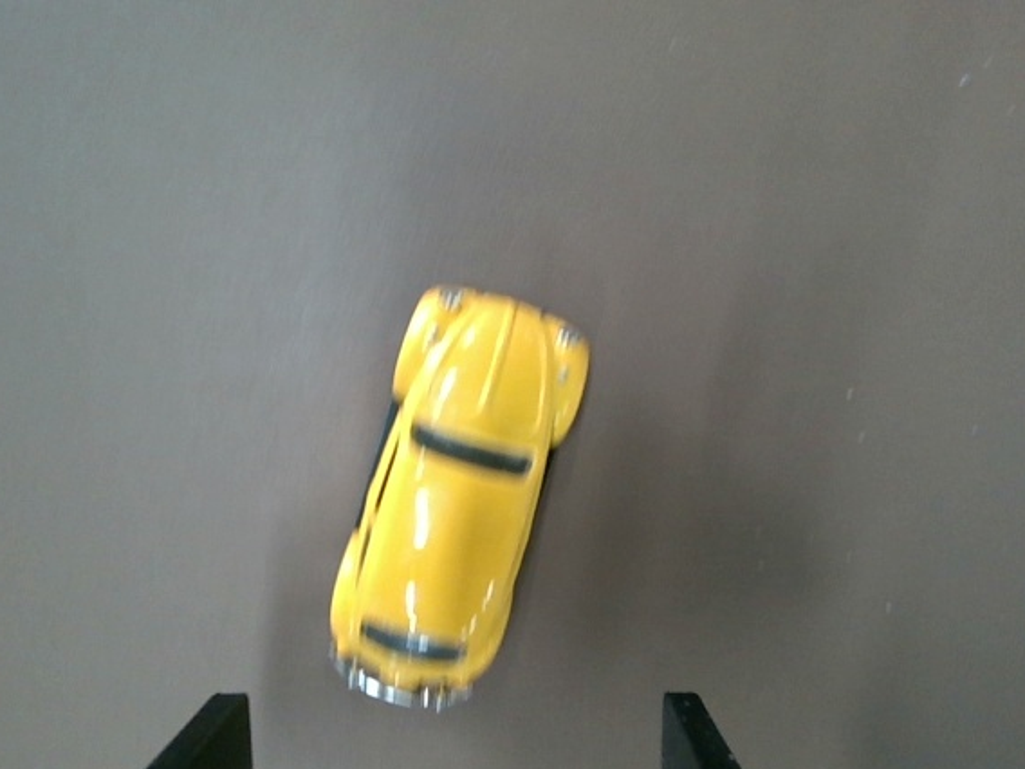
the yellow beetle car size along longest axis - 11.0cm
